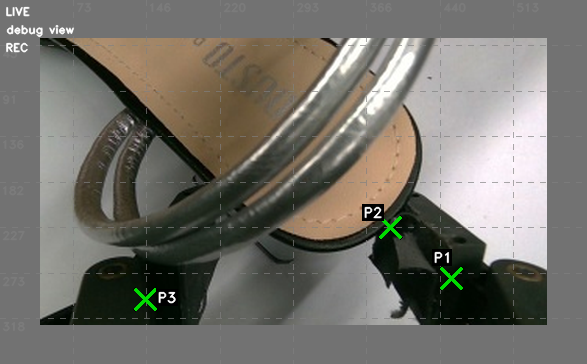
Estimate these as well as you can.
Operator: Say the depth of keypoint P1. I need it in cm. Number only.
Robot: 7.3
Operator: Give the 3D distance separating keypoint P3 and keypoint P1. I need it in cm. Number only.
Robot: 6.2
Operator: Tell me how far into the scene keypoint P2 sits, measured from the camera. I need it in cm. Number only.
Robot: 8.9
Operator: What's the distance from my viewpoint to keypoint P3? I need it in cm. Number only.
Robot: 5.9
